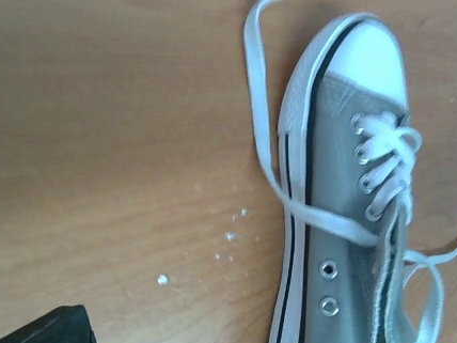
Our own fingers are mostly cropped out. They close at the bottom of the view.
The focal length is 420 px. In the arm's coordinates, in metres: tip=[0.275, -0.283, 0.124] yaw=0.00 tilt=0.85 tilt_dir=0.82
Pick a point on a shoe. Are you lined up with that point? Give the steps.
Shoe: at (349, 144)
Where the gripper would land if lowered vertically: (121, 289)
Offset right in the picture ≈ 0.099 m
Offset up in the picture ≈ 0.071 m
Picture right, in the arm's axes = (cos(yaw), sin(yaw)) = (cos(0.00), sin(0.00)) = (1.000, 0.000)
Picture up, in the arm's axes = (-sin(yaw), cos(yaw)) = (0.000, 1.000)
Move = offset right * picture right + offset up * picture up = 0.099 * (1.000, 0.000) + 0.071 * (0.000, 1.000) = (0.099, 0.071) m
Target = tip + move = (0.275, -0.283) + (0.099, 0.071) = (0.374, -0.212) m
Length of the move = sqrt(0.099^2 + 0.071^2) = 0.122 m
Lined up (within 0.02 m)? 0.122 >= 0.02, so no
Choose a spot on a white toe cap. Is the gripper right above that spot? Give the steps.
White toe cap: at (368, 59)
Where the gripper would land if lowered vertically: (121, 289)
Offset right in the picture ≈ 0.117 m
Offset up in the picture ≈ 0.124 m
Picture right, in the arm's axes = (cos(yaw), sin(yaw)) = (cos(0.00), sin(0.00)) = (1.000, 0.000)
Picture up, in the arm's axes = (-sin(yaw), cos(yaw)) = (0.000, 1.000)
Move = offset right * picture right + offset up * picture up = 0.117 * (1.000, 0.000) + 0.124 * (0.000, 1.000) = (0.117, 0.124) m
Target = tip + move = (0.275, -0.283) + (0.117, 0.124) = (0.392, -0.159) m
Length of the move = sqrt(0.117^2 + 0.124^2) = 0.170 m
Lined up (within 0.02 m)? 0.170 >= 0.02, so no
